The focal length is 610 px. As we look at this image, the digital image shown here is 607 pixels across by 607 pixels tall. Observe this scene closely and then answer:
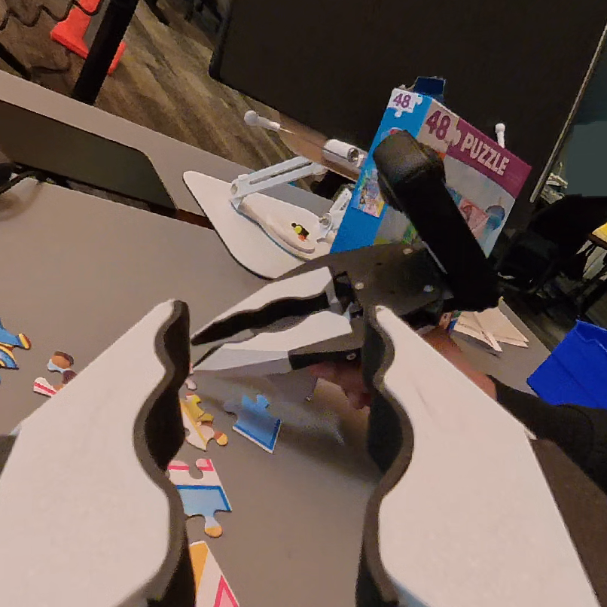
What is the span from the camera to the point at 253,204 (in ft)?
2.27

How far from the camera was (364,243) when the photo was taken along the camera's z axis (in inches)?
19.45

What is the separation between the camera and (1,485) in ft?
0.26

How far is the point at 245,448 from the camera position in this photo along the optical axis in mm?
378

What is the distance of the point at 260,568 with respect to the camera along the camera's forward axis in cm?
30.8

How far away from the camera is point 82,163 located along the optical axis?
1.764ft

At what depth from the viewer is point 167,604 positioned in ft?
0.22

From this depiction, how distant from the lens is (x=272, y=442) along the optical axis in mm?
398
